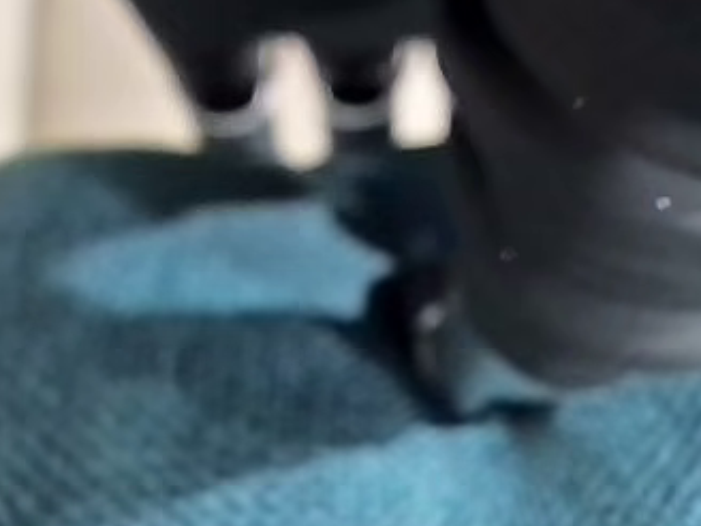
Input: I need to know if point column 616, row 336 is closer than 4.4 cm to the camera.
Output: No.
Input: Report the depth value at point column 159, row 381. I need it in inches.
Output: 3.5 in.
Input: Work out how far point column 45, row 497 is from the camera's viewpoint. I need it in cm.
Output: 8.1 cm.
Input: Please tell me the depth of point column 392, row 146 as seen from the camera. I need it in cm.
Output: 12.0 cm.
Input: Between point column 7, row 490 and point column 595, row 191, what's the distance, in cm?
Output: 7.3 cm.
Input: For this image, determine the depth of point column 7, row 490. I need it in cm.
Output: 8.2 cm.
